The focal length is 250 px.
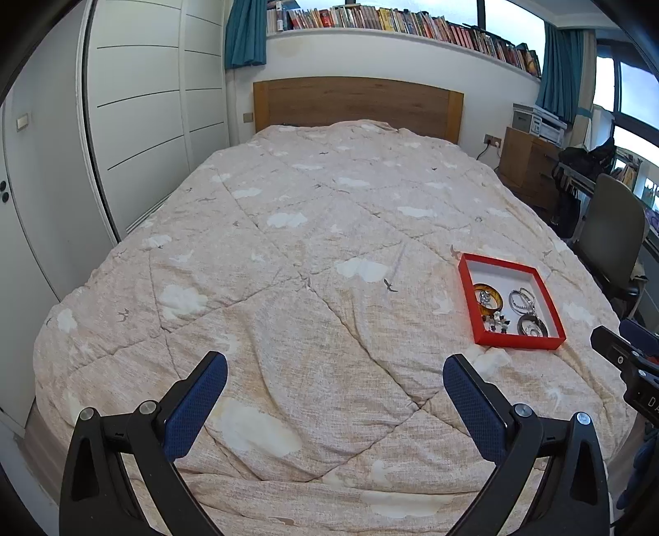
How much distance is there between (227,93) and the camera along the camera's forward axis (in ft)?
4.860

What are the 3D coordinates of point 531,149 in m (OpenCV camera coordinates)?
(1.382, -0.921, 1.204)

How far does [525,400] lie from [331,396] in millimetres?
287

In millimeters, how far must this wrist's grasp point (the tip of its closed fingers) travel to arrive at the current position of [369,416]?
209

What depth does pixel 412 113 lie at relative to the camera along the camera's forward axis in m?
1.489

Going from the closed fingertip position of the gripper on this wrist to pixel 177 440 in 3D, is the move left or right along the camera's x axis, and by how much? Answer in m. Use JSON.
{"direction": "left", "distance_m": 0.050}

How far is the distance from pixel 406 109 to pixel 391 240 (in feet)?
4.965

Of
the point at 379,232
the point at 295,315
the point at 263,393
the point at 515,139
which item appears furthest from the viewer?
the point at 515,139

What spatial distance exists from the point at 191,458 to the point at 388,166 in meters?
1.165

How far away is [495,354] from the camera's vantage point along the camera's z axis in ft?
1.043

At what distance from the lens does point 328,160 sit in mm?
1047

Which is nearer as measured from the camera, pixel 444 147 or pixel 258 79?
pixel 444 147

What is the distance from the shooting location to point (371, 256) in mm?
508

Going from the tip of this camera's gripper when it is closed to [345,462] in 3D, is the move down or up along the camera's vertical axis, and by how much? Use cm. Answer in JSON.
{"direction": "down", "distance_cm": 17.6}

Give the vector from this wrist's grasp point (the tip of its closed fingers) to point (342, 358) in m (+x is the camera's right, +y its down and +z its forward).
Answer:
(0.011, 0.075, 0.220)

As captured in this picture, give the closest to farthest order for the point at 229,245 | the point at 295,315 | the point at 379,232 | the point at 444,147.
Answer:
the point at 295,315
the point at 229,245
the point at 379,232
the point at 444,147

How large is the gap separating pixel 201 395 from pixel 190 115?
1.713m

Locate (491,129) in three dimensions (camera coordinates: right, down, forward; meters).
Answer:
(1.255, -1.216, 1.481)

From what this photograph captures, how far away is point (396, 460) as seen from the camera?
232mm

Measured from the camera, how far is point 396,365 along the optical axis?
1.080ft

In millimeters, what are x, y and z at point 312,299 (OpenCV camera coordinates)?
(-37, 31, 417)

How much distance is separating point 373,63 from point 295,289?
1824 mm

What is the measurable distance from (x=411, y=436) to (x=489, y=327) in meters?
0.242

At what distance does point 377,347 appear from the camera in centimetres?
35.4

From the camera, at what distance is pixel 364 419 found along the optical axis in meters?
0.281

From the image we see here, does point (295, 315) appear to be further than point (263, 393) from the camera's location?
Yes
